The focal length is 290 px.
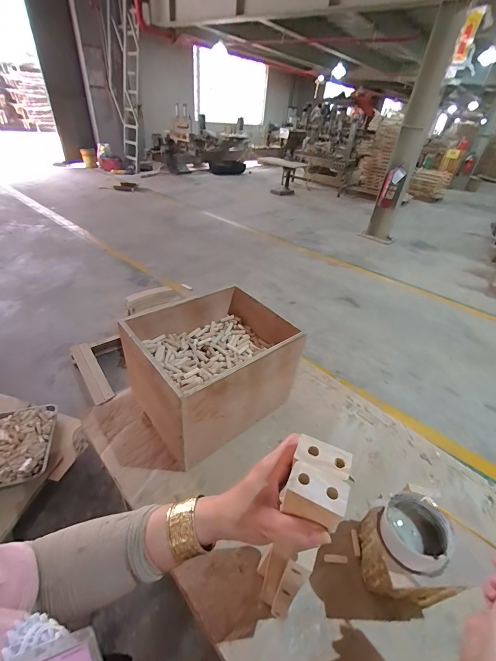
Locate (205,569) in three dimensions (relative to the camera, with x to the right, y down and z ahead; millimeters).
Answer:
(-73, 409, 495)

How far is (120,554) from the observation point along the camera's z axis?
29.6cm

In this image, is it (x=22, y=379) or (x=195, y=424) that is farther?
(x=22, y=379)

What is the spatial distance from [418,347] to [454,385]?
1.354 feet

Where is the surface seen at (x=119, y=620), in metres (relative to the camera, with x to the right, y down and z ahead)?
(-0.472, 1.066, 1.061)

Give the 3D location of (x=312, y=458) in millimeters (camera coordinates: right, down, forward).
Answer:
(58, 114, 257)

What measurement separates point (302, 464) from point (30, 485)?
1578 millimetres

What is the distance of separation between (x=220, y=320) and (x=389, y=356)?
197.2 cm

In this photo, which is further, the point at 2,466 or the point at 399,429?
the point at 2,466

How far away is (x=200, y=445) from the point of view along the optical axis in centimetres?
59.5

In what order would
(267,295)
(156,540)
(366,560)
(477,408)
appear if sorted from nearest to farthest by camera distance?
(156,540)
(366,560)
(477,408)
(267,295)

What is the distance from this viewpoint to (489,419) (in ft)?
6.21

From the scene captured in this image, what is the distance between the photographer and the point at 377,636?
44.1 cm

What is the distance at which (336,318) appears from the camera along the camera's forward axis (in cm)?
271.5

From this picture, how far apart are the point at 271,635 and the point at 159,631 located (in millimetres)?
926

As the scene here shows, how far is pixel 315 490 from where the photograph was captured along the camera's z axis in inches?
9.21

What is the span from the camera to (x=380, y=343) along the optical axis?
2.46 metres

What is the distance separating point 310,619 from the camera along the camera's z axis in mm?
453

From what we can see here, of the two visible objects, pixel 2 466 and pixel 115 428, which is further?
pixel 2 466

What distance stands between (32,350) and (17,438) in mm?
1049

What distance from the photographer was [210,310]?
771 mm

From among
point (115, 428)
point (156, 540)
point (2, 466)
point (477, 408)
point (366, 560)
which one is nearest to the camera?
point (156, 540)

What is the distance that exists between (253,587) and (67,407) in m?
1.72
